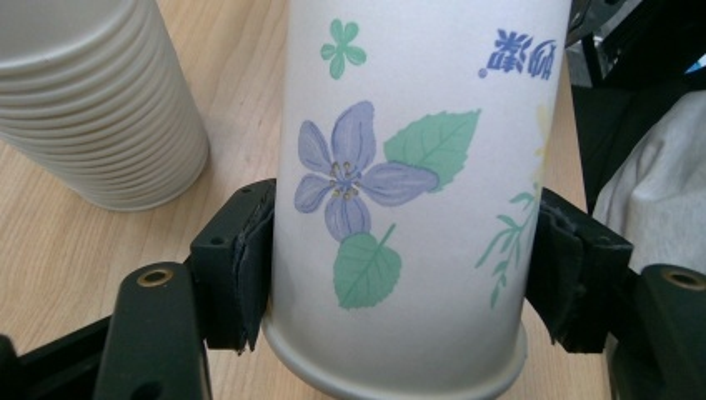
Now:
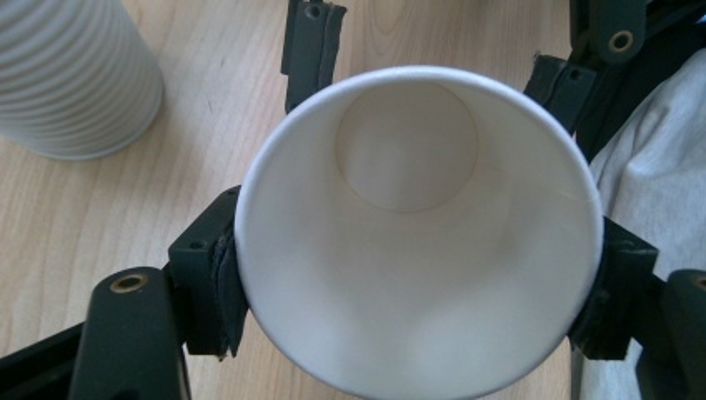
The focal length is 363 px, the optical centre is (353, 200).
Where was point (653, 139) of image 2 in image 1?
[653, 168]
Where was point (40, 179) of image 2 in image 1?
[100, 229]
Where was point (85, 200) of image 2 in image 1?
[139, 247]
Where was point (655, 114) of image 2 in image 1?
[652, 147]
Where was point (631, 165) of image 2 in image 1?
[636, 192]
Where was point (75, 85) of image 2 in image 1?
[147, 142]
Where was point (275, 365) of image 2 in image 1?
out of view
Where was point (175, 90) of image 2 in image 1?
[219, 147]
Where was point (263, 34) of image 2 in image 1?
[294, 97]
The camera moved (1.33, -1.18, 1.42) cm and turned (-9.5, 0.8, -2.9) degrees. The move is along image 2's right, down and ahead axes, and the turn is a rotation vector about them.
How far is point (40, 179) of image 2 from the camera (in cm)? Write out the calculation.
Match in image 1: (100, 229)
Lens distortion: small
Without the rotation = (100, 229) rotated by (9.5, -0.8, 2.9) degrees = (92, 156)
Disparity in x = 92 - 40 = 52 px
Pixels from centre = 92 - 353 = -261 px
Depth = (focal length * move right - pixels from centre * move ahead) / disparity = (363 * 1.33 - (-261) * 1.42) / 52 = (482.79 - (-370.62)) / 52 = 853.41 / 52 = 16.4 cm
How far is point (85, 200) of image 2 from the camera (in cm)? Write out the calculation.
Match in image 1: (139, 247)
Lens distortion: small
Without the rotation = (139, 247) rotated by (9.5, -0.8, 2.9) degrees = (133, 176)
Disparity in x = 133 - 85 = 48 px
Pixels from centre = 133 - 353 = -220 px
Depth = (focal length * move right - pixels from centre * move ahead) / disparity = (363 * 1.33 - (-220) * 1.42) / 48 = (482.79 - (-312.4)) / 48 = 795.19 / 48 = 16.6 cm
